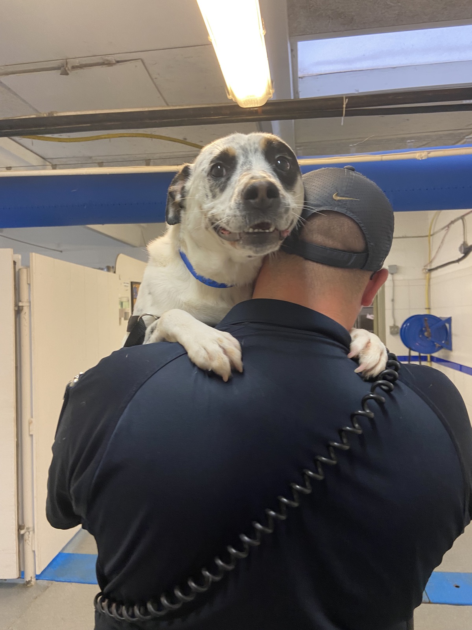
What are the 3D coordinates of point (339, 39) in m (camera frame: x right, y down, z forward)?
(0.59, -1.57, 2.16)

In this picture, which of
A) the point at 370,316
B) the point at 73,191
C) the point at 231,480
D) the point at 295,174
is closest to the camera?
the point at 231,480

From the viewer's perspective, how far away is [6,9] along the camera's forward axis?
1759 millimetres

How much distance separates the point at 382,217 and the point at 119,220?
1.79 m

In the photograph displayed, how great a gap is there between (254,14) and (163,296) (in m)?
0.91

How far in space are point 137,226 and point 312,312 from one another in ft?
16.0

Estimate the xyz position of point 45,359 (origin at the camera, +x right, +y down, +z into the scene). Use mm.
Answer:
(-1235, 287, 2463)

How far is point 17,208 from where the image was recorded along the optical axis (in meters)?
2.18

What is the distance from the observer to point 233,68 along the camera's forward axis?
4.51ft

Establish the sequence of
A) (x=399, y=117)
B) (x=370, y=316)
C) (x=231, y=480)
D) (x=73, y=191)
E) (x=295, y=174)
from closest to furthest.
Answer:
(x=231, y=480)
(x=295, y=174)
(x=73, y=191)
(x=399, y=117)
(x=370, y=316)

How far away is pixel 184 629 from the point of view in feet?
2.05

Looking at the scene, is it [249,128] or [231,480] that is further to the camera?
[249,128]

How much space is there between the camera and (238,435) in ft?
1.96

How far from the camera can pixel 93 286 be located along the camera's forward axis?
3014mm

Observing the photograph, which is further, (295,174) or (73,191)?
(73,191)

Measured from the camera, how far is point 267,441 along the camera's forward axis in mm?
601

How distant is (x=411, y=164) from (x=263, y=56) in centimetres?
105

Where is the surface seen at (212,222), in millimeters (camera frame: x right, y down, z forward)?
(-69, -269, 1103)

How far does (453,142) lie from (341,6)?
1.93m

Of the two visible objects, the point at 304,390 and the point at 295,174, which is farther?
the point at 295,174

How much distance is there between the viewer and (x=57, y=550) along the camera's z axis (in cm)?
254

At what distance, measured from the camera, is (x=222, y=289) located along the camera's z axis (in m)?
1.21

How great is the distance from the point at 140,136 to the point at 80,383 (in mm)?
1990
